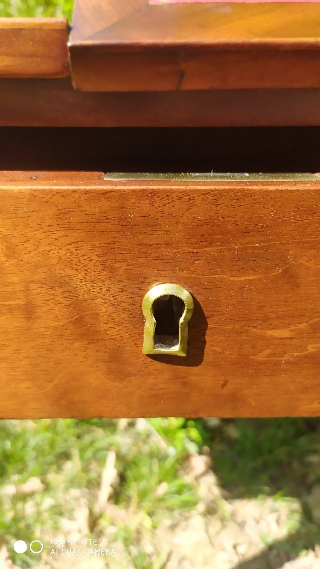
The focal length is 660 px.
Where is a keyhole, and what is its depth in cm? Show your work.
Pixel: (167, 321)
Opposite edges: (164, 349), (170, 294)
Apparent size = √((170 − 164)² + (349 − 294)²) = 55 px
Actual size ≈ 1.8 cm
Distance = focal length × actual size / apparent size = 660 × 1.8 / 55 = 21.6 cm
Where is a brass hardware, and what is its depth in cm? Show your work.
Pixel: (210, 177)
Opposite edges: (104, 177), (317, 177)
Apparent size = 317 − 104 = 213 px
Actual size ≈ 6.0 cm
Distance = focal length × actual size / apparent size = 660 × 6.0 / 213 = 18.6 cm
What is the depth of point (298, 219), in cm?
18.1
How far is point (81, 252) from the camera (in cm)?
18.4
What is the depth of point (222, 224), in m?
0.180
